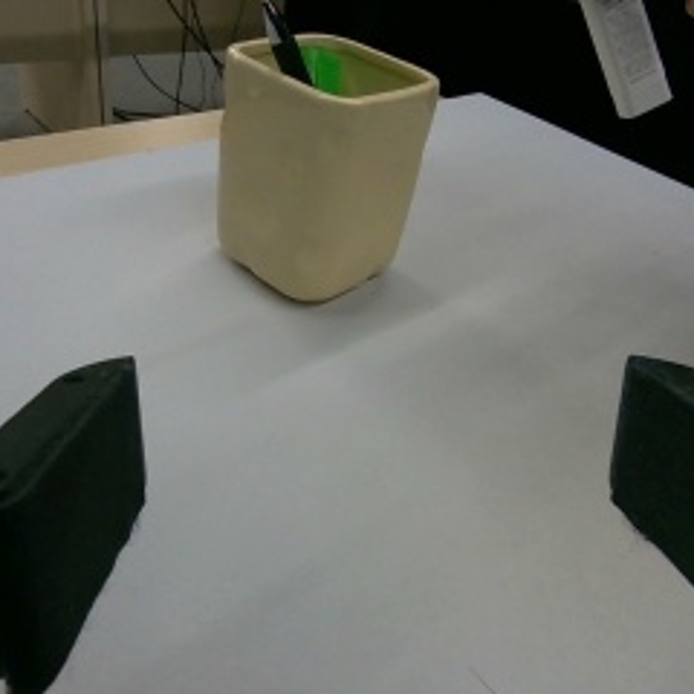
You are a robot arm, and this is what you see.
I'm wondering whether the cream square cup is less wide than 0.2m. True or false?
True

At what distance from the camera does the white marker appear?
0.273m

